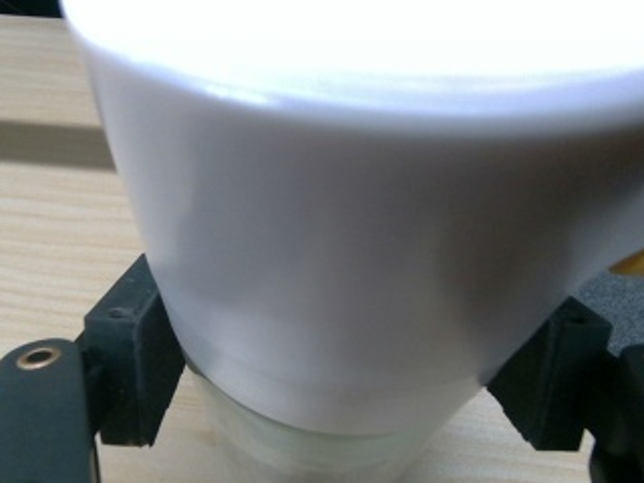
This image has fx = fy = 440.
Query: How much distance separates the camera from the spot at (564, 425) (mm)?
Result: About 78 mm.
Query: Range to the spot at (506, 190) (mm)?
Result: About 40 mm.
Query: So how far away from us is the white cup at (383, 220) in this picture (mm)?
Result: About 42 mm.
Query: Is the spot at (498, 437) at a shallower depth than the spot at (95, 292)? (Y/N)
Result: Y.
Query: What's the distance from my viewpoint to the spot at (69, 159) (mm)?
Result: About 262 mm.
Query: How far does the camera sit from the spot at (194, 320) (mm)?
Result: About 65 mm.
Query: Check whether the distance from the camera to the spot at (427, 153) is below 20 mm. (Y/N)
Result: N.
